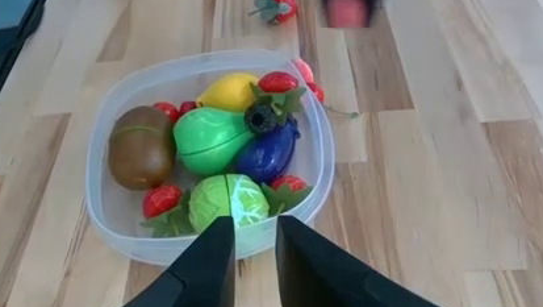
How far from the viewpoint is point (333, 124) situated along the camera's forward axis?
35.9 centimetres

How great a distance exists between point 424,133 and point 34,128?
0.344m

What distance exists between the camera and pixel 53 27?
19.05 inches

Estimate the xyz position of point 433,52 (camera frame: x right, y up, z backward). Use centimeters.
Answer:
(14.2, 9.0, -40.1)

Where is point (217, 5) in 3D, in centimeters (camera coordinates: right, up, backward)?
(-6.1, 16.4, -47.9)

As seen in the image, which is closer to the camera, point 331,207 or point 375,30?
point 331,207

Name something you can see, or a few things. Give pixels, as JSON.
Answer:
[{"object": "round clear tupperware", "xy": [111, 215]}]

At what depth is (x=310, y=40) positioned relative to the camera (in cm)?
42.6

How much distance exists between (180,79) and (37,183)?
0.525 ft

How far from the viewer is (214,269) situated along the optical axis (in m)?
0.075

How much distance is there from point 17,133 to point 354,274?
1.319ft

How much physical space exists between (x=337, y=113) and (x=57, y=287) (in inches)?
10.04

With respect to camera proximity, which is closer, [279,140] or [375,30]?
[279,140]

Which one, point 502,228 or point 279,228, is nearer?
point 279,228

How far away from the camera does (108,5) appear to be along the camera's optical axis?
0.500m

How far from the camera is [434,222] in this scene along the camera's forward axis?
30.1cm

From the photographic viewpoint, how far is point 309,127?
0.332 meters

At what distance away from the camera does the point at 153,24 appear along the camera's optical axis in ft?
1.540
